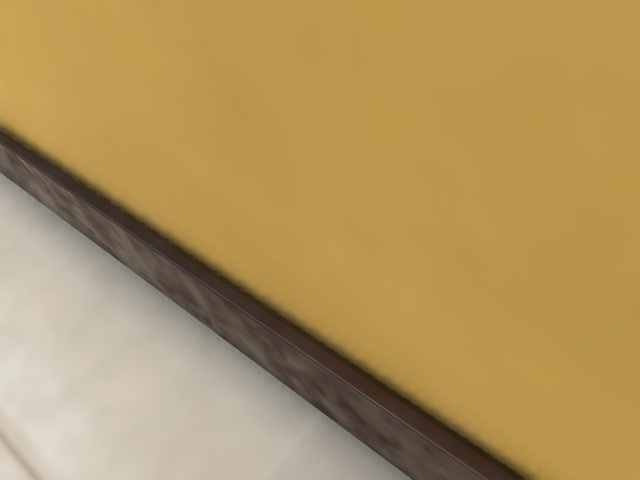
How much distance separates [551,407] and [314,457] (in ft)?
0.76

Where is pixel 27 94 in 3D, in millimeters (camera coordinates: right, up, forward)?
(-261, 130, 537)

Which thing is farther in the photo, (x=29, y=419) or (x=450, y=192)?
(x=29, y=419)

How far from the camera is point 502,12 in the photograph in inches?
6.89

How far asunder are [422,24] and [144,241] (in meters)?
0.39

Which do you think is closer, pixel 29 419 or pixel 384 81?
pixel 384 81

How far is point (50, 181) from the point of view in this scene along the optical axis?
61.3cm

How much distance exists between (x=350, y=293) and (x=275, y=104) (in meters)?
0.13

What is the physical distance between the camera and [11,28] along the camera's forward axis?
456mm

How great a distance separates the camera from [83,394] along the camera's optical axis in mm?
537

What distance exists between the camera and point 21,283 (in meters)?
0.64

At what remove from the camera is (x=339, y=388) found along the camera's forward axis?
428mm

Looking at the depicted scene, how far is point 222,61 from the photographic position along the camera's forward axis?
291 mm

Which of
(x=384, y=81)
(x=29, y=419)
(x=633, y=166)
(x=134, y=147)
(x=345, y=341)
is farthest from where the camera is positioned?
(x=29, y=419)

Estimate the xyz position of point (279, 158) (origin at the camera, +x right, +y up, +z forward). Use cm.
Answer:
(-2.1, 4.2, 31.4)

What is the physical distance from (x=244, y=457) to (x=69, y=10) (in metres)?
0.34

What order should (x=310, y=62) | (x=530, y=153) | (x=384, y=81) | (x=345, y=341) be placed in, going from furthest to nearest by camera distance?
1. (x=345, y=341)
2. (x=310, y=62)
3. (x=384, y=81)
4. (x=530, y=153)

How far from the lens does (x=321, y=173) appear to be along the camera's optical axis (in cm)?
29.6

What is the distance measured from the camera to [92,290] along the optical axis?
2.027 ft

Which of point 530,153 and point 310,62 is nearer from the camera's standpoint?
point 530,153

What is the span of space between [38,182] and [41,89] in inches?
7.11

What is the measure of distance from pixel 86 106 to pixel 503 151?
0.35 meters

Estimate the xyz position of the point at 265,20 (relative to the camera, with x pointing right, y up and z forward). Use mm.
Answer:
(-23, 91, 249)
